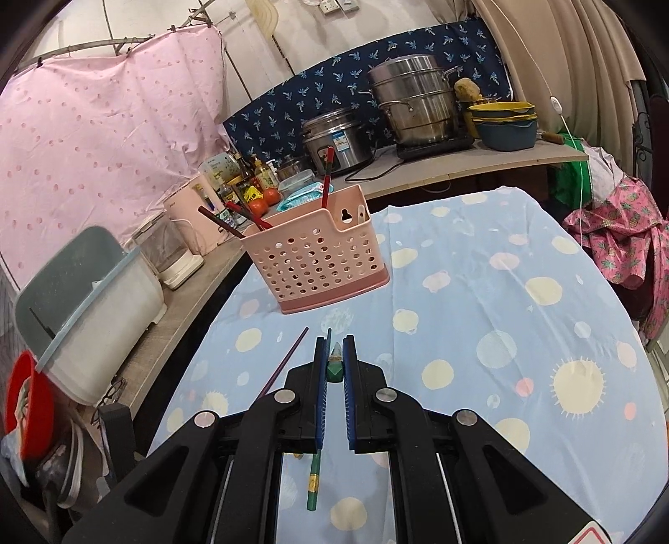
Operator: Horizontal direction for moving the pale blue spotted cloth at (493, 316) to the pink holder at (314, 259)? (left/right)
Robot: left
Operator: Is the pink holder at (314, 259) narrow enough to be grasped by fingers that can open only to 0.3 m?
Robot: yes
